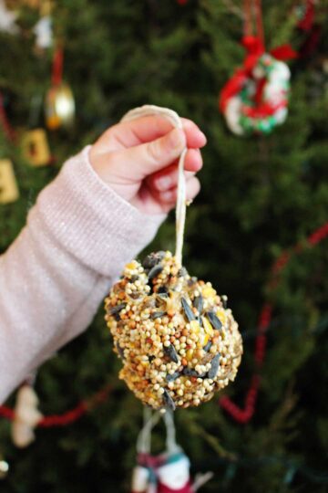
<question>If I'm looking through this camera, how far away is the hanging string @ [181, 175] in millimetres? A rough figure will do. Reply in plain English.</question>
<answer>The hanging string @ [181, 175] sits 430 mm from the camera.</answer>
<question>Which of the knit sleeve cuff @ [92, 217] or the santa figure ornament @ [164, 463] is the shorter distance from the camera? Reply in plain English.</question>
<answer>For the knit sleeve cuff @ [92, 217] versus the santa figure ornament @ [164, 463], closer to the camera is the knit sleeve cuff.</answer>
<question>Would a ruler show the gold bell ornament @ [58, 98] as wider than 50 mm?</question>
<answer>no</answer>
